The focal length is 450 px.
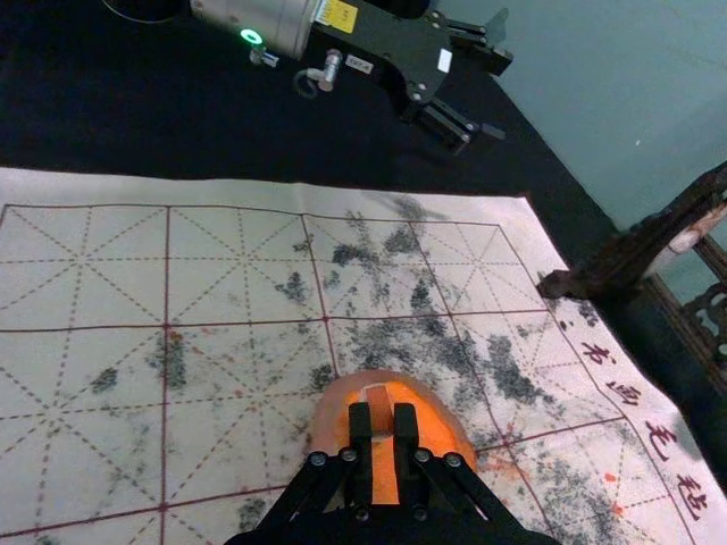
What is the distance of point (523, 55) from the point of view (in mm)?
631

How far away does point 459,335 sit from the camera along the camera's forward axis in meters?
0.327

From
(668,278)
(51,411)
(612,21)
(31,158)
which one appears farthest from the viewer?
(612,21)

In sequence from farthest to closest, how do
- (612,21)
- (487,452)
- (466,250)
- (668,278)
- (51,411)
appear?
(612,21), (668,278), (466,250), (487,452), (51,411)

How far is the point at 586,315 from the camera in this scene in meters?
0.381

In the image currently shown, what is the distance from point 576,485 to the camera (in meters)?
0.267

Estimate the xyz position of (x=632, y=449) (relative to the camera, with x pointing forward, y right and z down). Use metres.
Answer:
(0.294, 0.180, 0.117)

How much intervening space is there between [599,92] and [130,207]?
51.3 centimetres

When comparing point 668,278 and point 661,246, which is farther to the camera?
point 668,278

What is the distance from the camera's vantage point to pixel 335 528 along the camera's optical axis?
0.320 feet

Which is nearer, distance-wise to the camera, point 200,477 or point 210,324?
point 200,477

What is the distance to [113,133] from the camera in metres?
0.356

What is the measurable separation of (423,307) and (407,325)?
0.078 ft

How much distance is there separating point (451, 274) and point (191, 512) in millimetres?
247

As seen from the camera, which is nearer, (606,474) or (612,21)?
(606,474)

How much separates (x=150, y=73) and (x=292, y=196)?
0.653ft

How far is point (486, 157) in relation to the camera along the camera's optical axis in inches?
20.07

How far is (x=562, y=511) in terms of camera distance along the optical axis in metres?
0.255

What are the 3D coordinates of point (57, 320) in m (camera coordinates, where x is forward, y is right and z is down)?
(0.248, -0.169, 0.027)

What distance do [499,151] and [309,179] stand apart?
25.8 cm

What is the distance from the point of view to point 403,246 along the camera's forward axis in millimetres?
372

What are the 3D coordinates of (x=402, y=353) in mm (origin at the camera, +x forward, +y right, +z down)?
(302, 28, 55)

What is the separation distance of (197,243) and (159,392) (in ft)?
0.363
